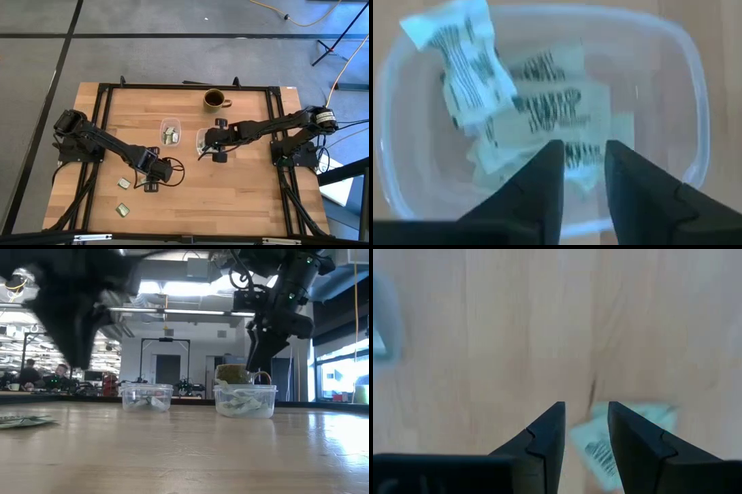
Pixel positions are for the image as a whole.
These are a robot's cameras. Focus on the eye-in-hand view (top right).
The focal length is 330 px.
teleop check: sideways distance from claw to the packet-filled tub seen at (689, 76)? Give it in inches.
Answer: right 3.0in
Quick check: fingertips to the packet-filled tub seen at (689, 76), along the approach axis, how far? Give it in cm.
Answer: about 11.0cm
